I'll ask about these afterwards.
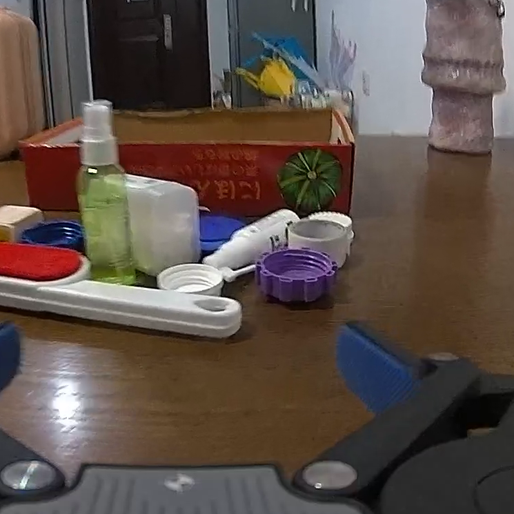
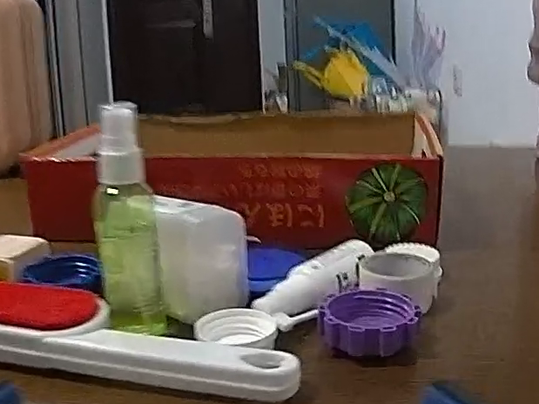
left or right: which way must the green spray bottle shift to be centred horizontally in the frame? right
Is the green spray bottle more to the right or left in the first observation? left
